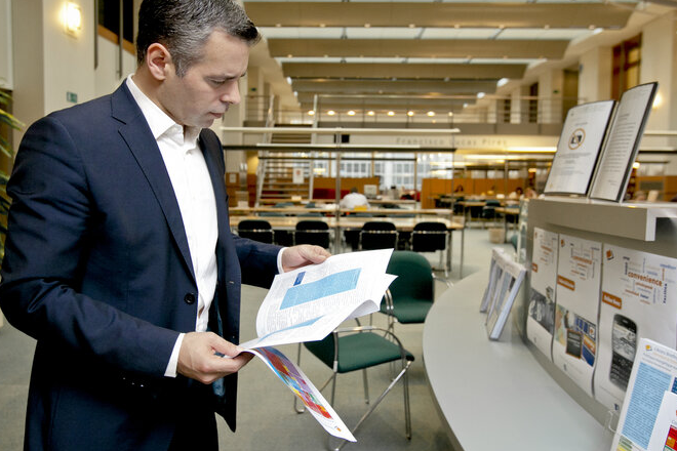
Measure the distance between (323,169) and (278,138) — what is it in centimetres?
387

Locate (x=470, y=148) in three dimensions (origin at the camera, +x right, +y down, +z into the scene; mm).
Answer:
(3799, -2243, 14481)

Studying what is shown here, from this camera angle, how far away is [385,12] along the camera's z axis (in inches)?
434

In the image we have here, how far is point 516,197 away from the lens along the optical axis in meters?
14.9

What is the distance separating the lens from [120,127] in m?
1.00

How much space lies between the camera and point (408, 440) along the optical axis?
2.73m

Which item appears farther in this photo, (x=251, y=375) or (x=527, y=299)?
(x=251, y=375)

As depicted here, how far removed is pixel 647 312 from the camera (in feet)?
3.69

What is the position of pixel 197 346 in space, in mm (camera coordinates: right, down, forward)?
(-253, 217, 888)

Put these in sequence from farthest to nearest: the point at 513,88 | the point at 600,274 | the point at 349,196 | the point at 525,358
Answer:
the point at 513,88 → the point at 349,196 → the point at 525,358 → the point at 600,274

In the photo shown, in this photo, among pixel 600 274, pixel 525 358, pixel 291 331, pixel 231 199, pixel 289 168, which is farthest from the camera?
pixel 289 168

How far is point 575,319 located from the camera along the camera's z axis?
1455 millimetres

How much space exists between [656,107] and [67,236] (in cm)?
1430

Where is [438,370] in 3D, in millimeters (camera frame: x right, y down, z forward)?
(328, 477, 1662)

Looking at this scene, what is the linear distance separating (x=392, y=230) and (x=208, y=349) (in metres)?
6.29

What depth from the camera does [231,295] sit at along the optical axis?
119 cm

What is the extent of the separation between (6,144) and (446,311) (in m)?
3.91

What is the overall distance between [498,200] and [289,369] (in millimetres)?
14562

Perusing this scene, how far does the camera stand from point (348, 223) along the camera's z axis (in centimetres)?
742

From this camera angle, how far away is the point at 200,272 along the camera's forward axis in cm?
114

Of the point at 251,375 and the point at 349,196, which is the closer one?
the point at 251,375

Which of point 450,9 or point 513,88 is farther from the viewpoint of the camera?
point 513,88

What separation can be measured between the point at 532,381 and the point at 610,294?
17.1 inches
